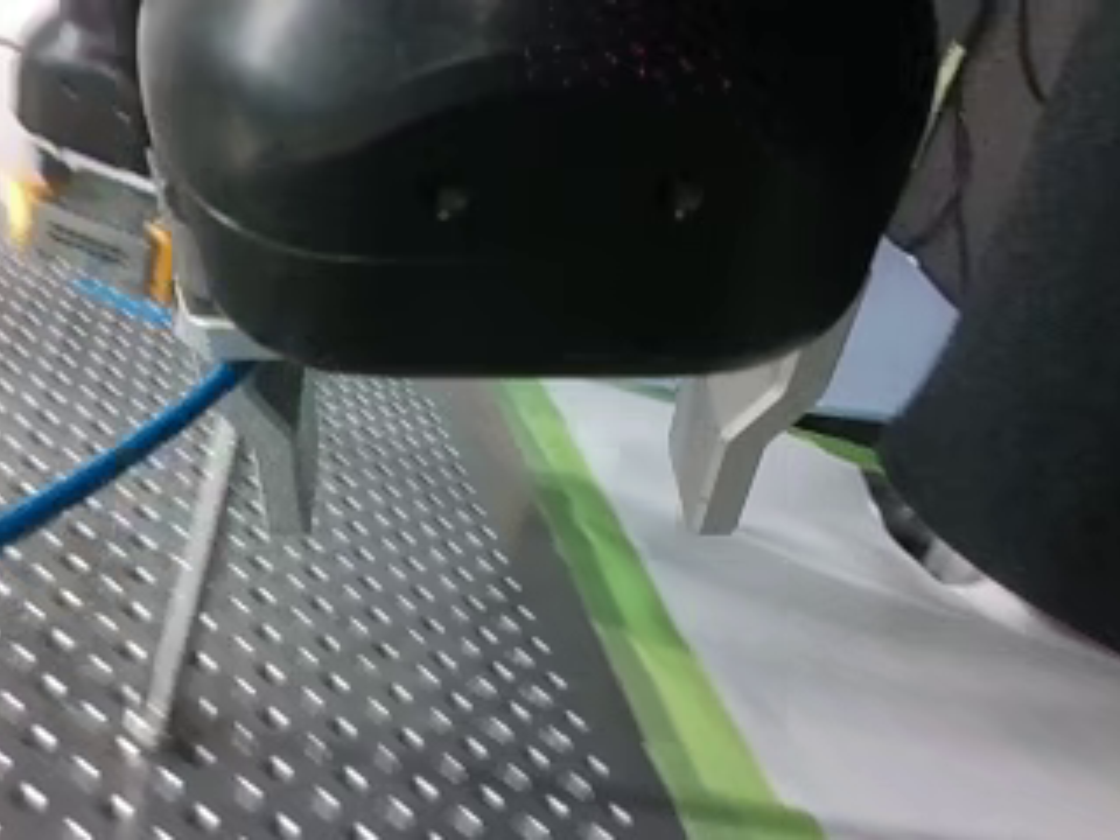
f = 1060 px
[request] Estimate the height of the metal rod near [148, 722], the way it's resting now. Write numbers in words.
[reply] eight centimetres
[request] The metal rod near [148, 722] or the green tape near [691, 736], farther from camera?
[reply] the green tape
